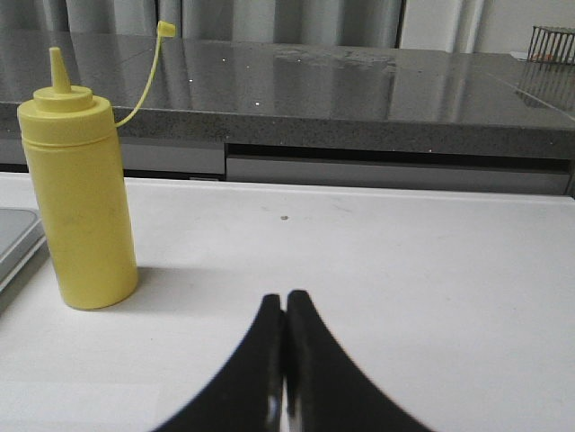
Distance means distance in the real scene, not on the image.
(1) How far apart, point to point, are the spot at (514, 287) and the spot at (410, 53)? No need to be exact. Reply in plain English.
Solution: That's roughly 75 centimetres.
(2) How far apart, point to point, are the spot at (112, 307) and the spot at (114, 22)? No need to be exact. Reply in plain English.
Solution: That's roughly 95 centimetres.
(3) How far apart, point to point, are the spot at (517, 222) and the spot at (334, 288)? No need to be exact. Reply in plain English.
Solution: That's roughly 27 centimetres.
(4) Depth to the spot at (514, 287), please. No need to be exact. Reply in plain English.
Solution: 41 centimetres or so.
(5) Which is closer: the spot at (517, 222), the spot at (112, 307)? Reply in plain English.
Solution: the spot at (112, 307)
